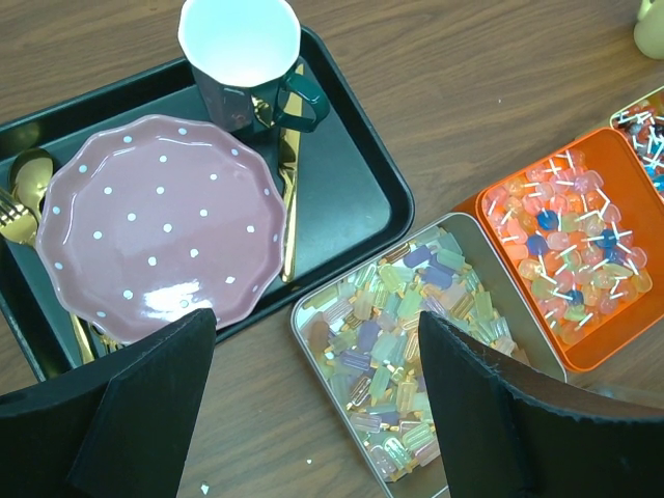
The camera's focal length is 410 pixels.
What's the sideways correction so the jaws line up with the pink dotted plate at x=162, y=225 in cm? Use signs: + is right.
-14.3
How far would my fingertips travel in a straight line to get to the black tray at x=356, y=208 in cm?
25.5
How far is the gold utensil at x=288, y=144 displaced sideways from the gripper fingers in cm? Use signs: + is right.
-3.8
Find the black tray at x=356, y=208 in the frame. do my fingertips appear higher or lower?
lower
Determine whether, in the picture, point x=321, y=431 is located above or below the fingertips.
below
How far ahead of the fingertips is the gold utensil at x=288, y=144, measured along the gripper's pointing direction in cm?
25.5
